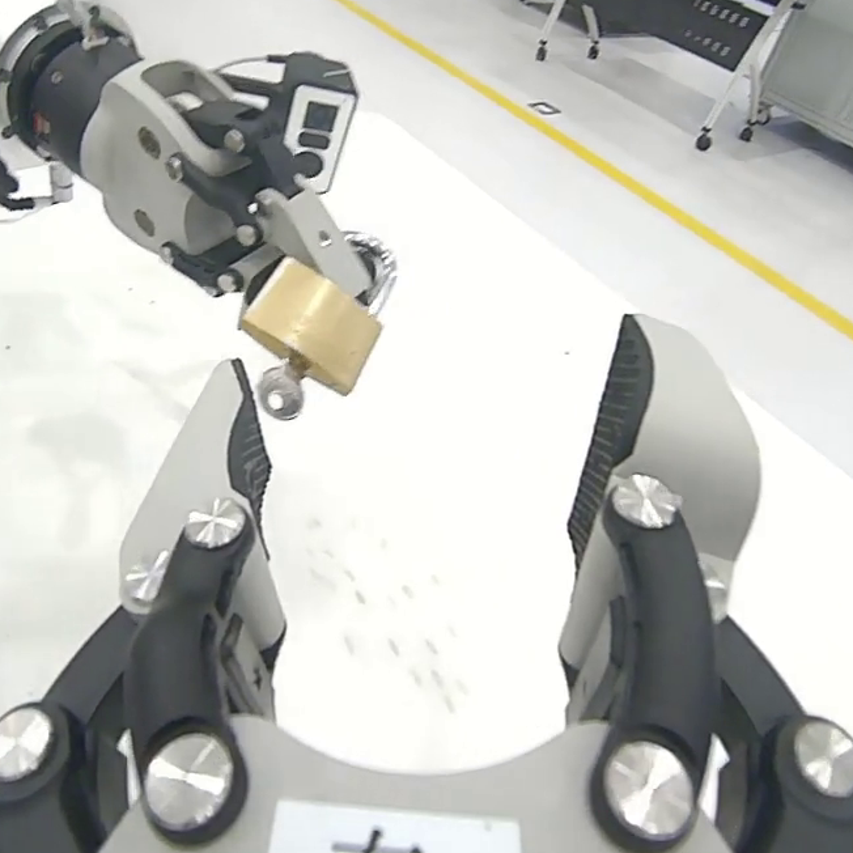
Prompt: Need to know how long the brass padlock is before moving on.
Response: 1.8 inches

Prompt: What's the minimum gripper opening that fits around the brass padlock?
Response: 1.2 inches

